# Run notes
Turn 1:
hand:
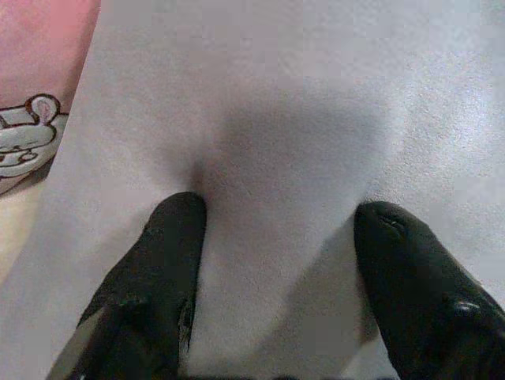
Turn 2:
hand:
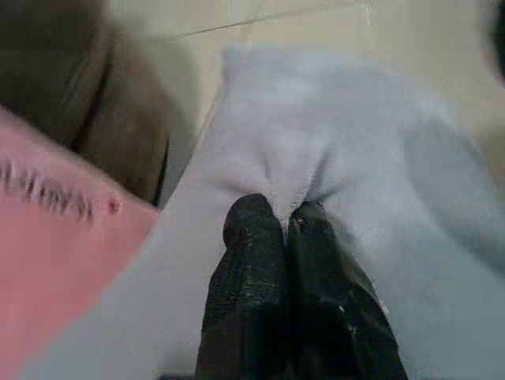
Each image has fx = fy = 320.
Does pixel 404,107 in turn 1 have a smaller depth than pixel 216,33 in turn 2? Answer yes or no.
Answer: yes
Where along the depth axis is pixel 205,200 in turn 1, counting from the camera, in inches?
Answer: 3.9 inches
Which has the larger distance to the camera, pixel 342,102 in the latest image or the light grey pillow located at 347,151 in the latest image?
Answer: pixel 342,102 in the latest image
